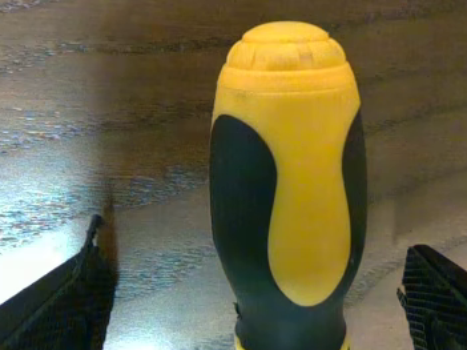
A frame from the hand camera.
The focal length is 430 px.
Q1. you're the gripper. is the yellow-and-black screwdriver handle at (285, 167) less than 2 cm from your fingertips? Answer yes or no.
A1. no

